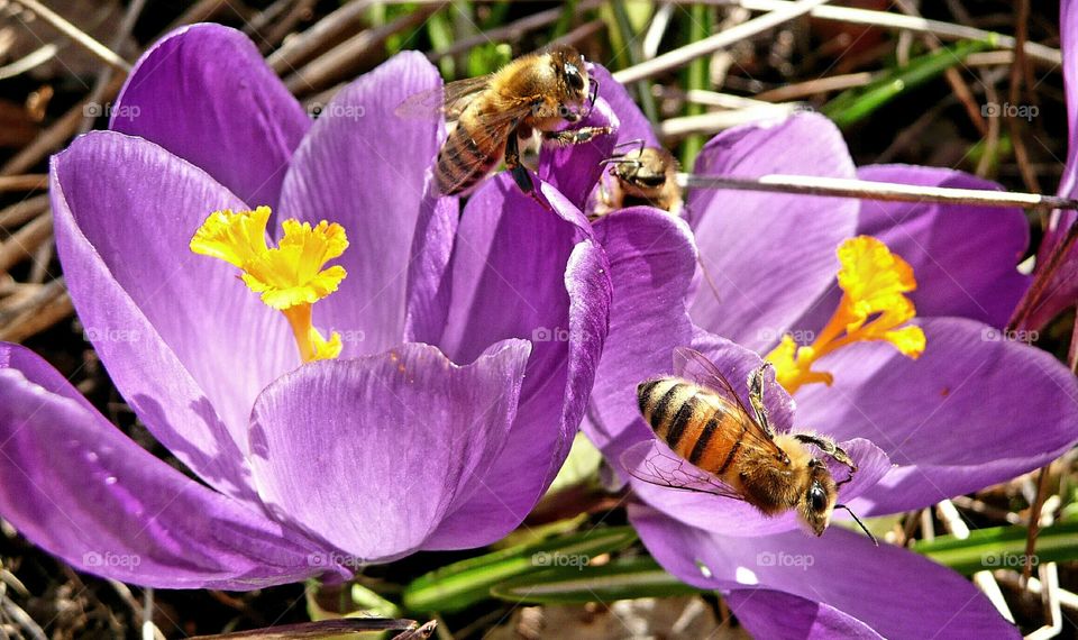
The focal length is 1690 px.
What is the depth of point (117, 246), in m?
0.100
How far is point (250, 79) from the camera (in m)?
0.108
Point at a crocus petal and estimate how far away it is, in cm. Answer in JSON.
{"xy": [831, 576], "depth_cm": 10.6}
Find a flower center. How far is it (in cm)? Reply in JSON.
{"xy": [281, 267], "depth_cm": 10.1}
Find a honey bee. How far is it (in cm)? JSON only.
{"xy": [737, 446], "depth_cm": 9.6}
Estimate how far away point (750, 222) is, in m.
0.116
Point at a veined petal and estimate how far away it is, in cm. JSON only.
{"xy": [164, 300], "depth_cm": 10.1}
